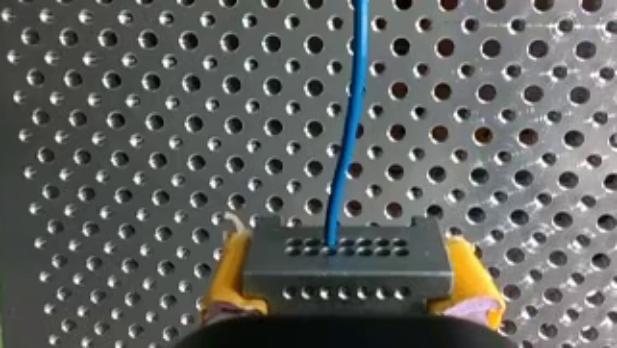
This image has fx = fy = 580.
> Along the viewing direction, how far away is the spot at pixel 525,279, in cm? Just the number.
28.5
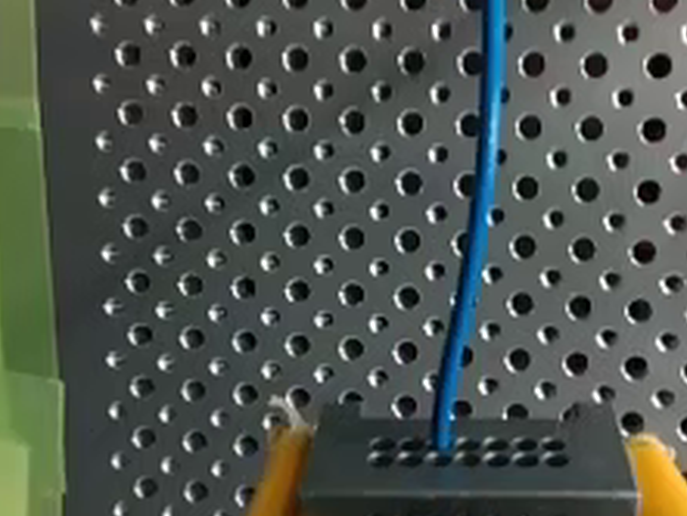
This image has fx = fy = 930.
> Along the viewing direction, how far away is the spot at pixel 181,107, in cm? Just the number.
34.1
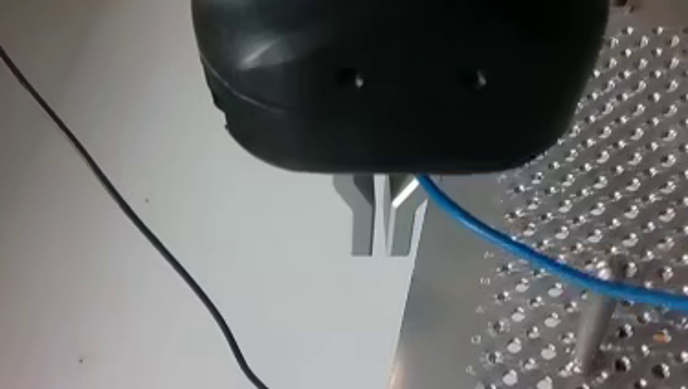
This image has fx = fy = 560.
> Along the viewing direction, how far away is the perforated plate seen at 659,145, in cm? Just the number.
37.9
